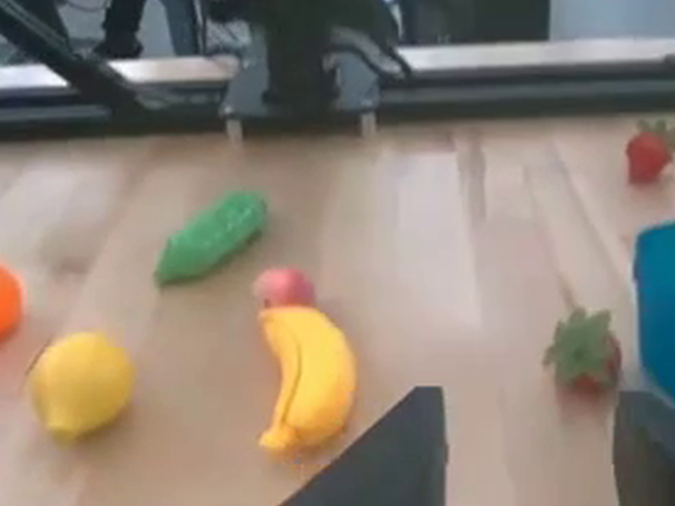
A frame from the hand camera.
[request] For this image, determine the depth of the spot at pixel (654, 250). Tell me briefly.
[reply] The depth is 375 mm.
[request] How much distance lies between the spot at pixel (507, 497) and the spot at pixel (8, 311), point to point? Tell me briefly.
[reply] They're about 294 mm apart.
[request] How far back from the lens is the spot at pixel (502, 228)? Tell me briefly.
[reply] Its depth is about 516 mm.
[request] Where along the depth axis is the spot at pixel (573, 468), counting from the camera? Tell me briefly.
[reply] Its depth is about 338 mm.
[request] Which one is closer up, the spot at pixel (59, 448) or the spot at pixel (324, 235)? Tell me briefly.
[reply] It looks like the spot at pixel (59, 448) is nearer.
